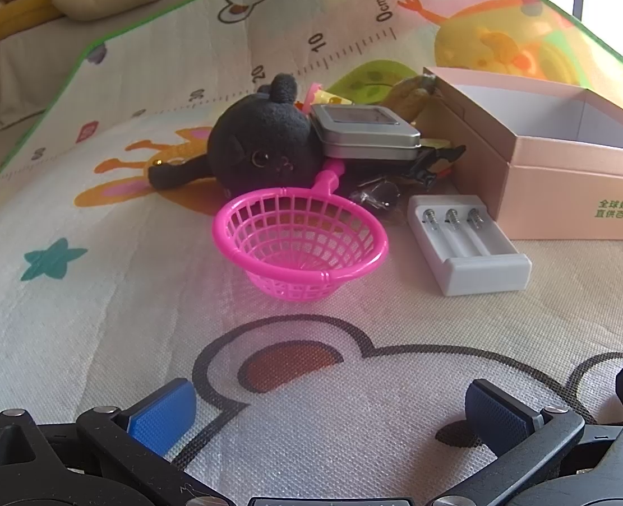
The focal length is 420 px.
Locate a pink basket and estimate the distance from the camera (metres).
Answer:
(301, 245), 0.226 metres

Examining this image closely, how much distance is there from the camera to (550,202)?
0.727 ft

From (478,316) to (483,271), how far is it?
2.2 centimetres

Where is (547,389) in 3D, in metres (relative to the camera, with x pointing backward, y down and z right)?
(-0.148, 0.055, 0.097)

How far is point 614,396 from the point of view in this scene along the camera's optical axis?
13.9cm

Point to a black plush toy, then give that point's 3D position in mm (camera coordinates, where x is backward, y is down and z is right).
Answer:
[262, 149], at (-236, -60, -29)

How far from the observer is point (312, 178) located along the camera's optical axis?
0.246 meters

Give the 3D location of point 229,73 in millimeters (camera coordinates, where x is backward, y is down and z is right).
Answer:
(-598, -278, -128)

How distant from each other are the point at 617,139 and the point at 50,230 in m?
0.494

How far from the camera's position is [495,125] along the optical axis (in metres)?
0.223

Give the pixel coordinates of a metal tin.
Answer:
(363,130)

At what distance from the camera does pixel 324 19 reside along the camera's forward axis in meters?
0.535

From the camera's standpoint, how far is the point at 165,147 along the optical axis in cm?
36.9

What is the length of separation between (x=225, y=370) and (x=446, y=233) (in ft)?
0.452

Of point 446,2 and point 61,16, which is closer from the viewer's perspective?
point 446,2

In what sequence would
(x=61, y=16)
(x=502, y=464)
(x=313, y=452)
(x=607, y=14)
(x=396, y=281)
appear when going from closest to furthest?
(x=502, y=464), (x=313, y=452), (x=396, y=281), (x=61, y=16), (x=607, y=14)

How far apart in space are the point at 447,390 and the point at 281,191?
13.2cm

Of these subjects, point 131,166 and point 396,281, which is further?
point 131,166

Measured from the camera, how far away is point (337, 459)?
0.131 metres

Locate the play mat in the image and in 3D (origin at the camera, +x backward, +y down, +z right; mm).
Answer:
(49, 205), at (-286, -41, -208)

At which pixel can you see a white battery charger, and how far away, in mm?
[469, 250], 211 mm

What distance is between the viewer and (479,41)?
455mm
